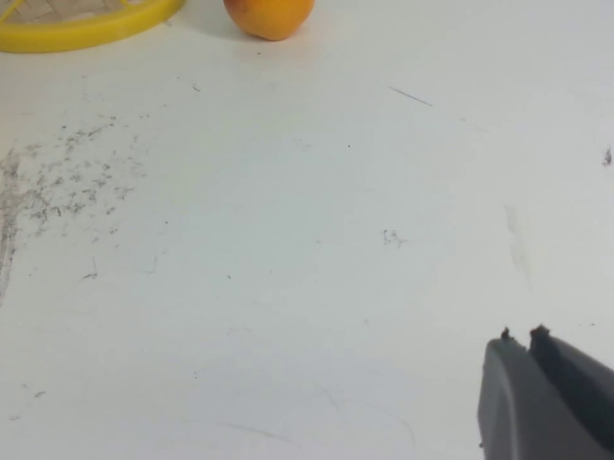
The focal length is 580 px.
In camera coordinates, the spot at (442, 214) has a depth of thirty-three centimetres.
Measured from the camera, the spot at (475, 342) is twenty-six centimetres away.
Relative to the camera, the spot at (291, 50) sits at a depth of forty-eight centimetres.
